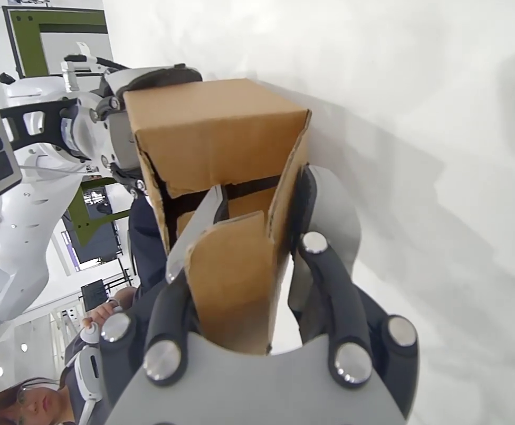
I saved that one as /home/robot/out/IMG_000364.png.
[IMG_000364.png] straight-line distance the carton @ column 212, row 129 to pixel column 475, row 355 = 7 inches
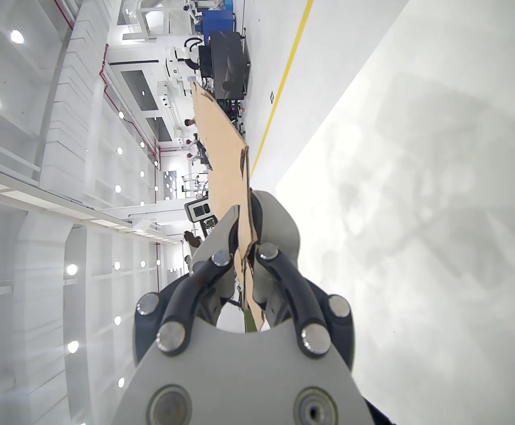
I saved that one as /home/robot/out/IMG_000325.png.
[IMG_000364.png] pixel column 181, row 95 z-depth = 5 inches
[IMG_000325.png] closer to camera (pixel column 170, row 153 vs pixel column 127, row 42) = pixel column 127, row 42
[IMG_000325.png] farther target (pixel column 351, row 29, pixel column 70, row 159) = pixel column 70, row 159
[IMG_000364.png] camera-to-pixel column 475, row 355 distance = 5 inches
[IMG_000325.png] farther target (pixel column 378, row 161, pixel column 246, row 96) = pixel column 246, row 96
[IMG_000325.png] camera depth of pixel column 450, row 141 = 8 inches
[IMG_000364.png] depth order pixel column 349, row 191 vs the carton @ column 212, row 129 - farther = pixel column 349, row 191
